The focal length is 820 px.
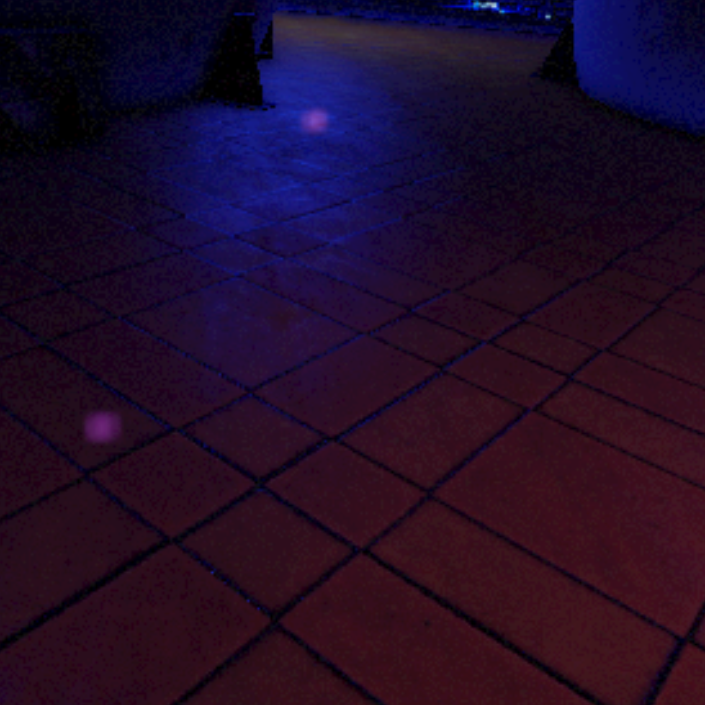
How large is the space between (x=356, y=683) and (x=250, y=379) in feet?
5.16

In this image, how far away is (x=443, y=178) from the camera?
7107 mm

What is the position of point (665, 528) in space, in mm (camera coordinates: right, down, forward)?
(1085, 603, 3284)

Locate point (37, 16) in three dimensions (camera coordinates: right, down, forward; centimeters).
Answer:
(-276, -294, 657)

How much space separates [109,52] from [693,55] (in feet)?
21.9

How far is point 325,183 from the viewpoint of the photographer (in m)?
6.50

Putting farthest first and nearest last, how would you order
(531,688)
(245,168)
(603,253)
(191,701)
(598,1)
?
(598,1) > (245,168) > (603,253) > (531,688) > (191,701)

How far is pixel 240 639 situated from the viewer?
7.99ft

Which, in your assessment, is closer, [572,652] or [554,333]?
[572,652]

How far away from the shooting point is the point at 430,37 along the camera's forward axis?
16715 mm

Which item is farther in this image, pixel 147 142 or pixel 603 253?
pixel 147 142

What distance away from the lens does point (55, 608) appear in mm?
2384

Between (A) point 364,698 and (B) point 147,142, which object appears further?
(B) point 147,142

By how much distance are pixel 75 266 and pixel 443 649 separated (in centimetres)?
290

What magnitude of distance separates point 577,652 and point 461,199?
14.7 ft

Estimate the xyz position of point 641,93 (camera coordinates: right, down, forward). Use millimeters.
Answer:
(3531, -3296, 10655)

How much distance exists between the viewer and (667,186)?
7.89 metres

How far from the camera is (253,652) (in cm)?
241

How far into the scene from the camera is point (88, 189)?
18.3 feet

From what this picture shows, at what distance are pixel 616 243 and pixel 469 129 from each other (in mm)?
3330

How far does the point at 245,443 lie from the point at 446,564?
87 cm

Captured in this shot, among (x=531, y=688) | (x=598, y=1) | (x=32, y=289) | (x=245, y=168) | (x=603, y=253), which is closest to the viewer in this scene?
(x=531, y=688)

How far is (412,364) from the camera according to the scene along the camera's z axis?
407 centimetres
